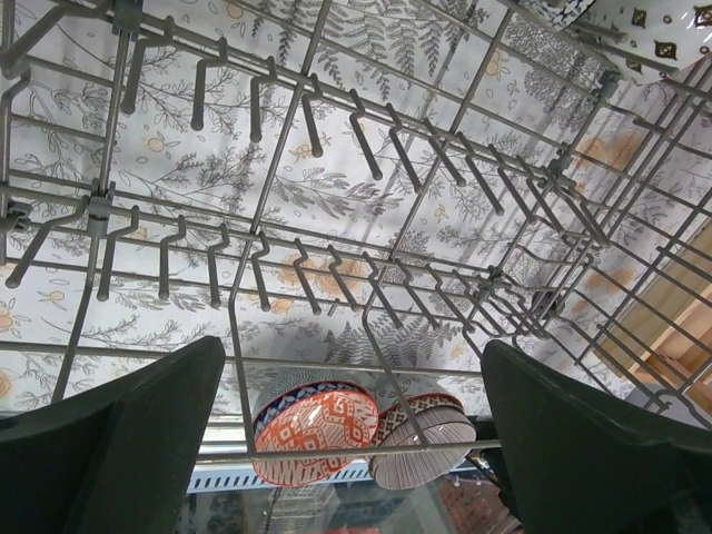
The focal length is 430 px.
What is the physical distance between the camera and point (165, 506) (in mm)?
108

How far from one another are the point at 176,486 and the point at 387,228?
280mm

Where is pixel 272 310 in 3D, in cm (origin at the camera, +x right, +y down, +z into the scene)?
(-7.2, 3.2, 37.8)

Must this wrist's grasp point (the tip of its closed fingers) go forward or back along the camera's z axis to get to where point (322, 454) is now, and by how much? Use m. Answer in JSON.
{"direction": "forward", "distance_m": 0.085}

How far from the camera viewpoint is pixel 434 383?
0.50 metres

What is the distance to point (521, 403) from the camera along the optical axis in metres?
0.11

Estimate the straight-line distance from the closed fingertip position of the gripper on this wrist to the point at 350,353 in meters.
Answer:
0.30

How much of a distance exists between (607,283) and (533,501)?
481mm

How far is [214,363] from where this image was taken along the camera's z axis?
0.469 ft

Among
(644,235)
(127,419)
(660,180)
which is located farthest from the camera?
(644,235)

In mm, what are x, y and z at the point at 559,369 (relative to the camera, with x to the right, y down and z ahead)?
(47, 22, 100)

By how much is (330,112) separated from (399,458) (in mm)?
337

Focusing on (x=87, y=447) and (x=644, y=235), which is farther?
(x=644, y=235)

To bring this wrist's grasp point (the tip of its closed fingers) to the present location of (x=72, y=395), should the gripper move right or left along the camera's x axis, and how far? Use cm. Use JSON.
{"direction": "left", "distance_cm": 5.1}

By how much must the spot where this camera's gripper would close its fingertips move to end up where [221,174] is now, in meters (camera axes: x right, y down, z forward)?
(-0.087, -0.087, 0.149)

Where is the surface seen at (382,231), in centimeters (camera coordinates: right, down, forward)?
(2.3, -3.6, 36.6)

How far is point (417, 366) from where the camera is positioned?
19.12 inches

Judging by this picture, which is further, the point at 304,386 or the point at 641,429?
the point at 304,386

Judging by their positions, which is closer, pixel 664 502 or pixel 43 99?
pixel 664 502

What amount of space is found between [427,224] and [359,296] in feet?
0.29

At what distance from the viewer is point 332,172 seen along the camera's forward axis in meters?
0.32

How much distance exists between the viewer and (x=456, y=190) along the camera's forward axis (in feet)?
1.20

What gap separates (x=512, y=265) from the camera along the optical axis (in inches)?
17.33

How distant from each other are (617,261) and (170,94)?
484mm

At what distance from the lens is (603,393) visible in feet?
0.28

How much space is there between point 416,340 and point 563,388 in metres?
0.37

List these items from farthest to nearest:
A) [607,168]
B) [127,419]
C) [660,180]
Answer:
[660,180]
[607,168]
[127,419]
